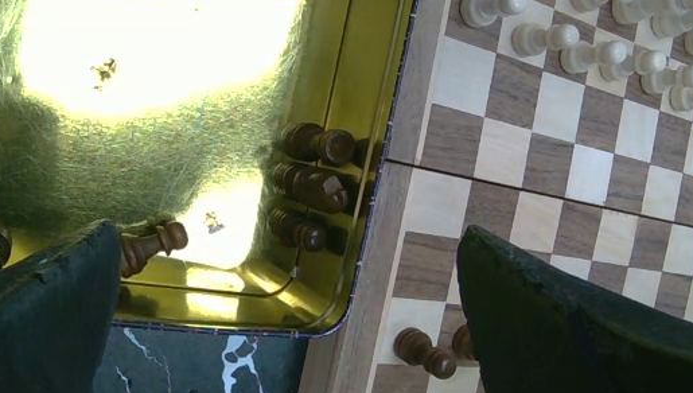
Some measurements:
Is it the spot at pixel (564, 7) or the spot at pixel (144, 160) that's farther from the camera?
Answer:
The spot at pixel (564, 7) is further.
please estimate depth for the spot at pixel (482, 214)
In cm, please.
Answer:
27.6 centimeters or so.
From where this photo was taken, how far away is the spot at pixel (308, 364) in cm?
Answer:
It's about 26.3 centimeters away.
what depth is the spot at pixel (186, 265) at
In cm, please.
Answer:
The camera is 23.1 centimeters from the spot at pixel (186, 265).
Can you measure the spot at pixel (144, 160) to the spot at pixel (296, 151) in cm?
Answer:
It comes to 6.1 centimeters.
